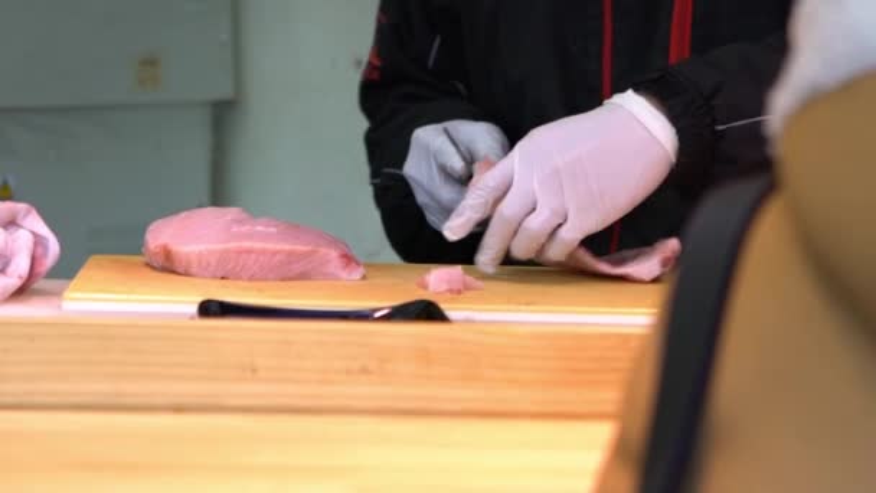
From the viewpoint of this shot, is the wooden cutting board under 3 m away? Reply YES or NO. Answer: YES
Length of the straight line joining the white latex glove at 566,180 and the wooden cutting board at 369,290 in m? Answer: About 0.16 m apart.
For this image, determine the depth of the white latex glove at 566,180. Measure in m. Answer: Approximately 1.27 m.
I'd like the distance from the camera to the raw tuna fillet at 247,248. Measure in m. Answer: Roughly 1.29 m.
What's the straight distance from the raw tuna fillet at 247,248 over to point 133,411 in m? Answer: Straight line: 0.25 m.
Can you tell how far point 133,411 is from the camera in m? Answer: Close to 1.06 m.
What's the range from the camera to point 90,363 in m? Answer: The depth is 1.07 m.
